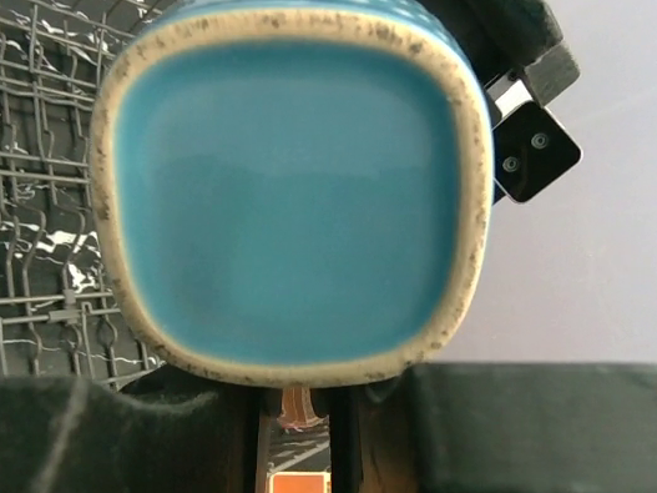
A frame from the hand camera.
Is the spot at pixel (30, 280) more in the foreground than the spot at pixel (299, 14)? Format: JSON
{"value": false}
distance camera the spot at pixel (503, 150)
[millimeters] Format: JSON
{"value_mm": 256}
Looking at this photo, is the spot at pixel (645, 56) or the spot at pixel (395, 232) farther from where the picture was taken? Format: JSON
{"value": "spot at pixel (645, 56)"}
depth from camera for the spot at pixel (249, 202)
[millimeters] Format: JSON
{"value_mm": 65}
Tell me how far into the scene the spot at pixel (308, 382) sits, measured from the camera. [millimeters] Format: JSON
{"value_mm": 73}
